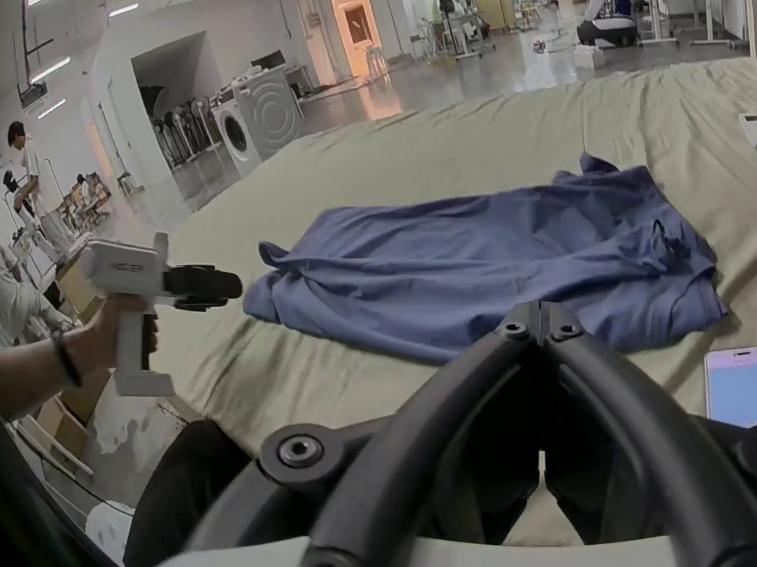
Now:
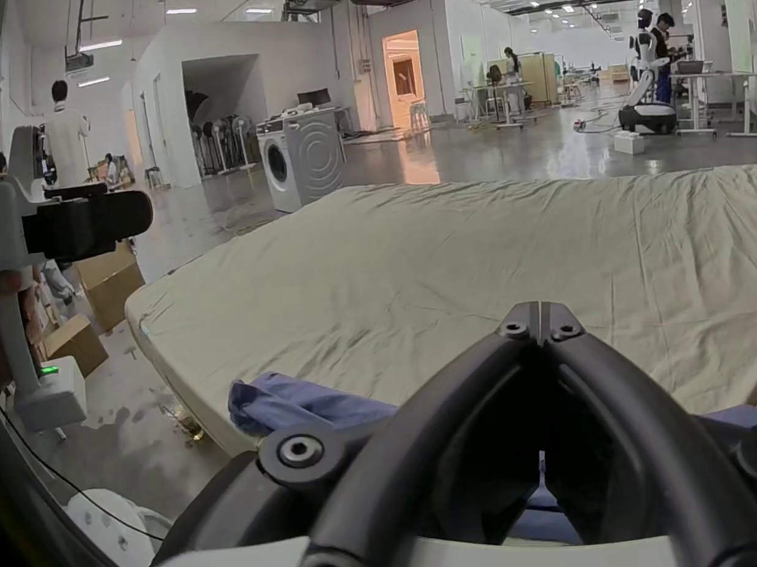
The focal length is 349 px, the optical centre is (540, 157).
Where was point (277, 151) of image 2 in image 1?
[233, 121]
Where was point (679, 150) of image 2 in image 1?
[642, 60]
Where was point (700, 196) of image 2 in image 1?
[654, 92]
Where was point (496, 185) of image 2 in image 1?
[442, 107]
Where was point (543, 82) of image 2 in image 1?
[500, 8]
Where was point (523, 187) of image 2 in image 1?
[469, 105]
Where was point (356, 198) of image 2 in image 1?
[306, 146]
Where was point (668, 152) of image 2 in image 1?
[630, 63]
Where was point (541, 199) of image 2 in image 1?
[486, 113]
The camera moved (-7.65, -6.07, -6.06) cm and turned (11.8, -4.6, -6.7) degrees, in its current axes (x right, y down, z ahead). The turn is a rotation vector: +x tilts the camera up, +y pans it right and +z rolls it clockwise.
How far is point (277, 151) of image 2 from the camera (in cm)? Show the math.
In image 1: (233, 121)
Lens distortion: too large to triangulate
Estimated depth ≈ 242.1 cm
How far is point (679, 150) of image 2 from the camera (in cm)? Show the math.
In image 1: (642, 60)
Lens distortion: too large to triangulate
Estimated depth ≈ 328.3 cm
